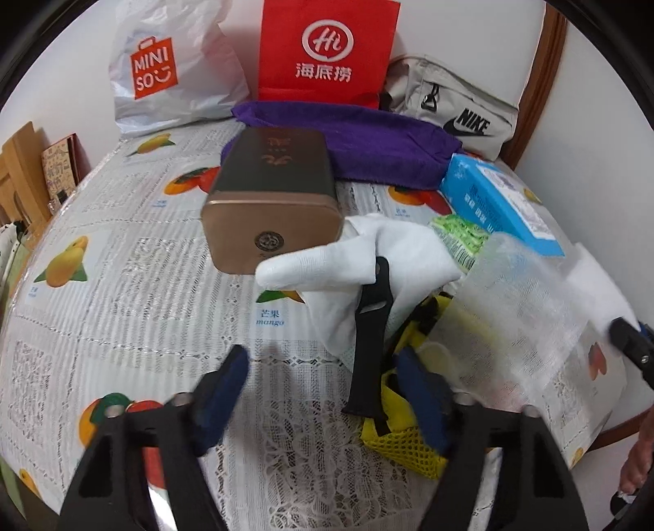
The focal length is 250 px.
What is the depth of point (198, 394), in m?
0.073
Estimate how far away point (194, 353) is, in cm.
13.1
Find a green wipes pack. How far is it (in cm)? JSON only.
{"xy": [458, 237], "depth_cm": 18.8}
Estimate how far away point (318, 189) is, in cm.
13.6
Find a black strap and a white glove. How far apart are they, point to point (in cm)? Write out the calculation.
Black strap: at (368, 339), depth ≈ 13.2 cm
White glove: at (368, 262), depth ≈ 13.2 cm
Difference in the image plane ≈ 4.2 cm
Depth difference = 13.2 − 13.2 = 0.0 cm
Distance = √(difference in the image plane² + depth difference²) = √(4.2² + 0.0²) = 4.2 cm
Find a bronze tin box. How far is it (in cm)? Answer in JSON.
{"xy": [274, 196], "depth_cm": 12.9}
